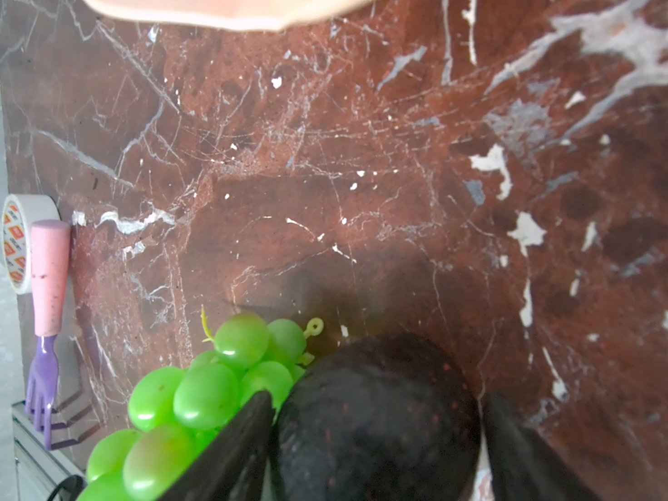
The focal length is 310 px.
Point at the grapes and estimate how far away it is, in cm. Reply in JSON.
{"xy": [204, 395], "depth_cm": 9.6}
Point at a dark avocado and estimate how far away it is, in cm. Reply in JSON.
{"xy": [374, 431], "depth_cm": 7.8}
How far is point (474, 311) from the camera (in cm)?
10.7
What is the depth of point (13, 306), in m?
0.413
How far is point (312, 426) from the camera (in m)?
0.080
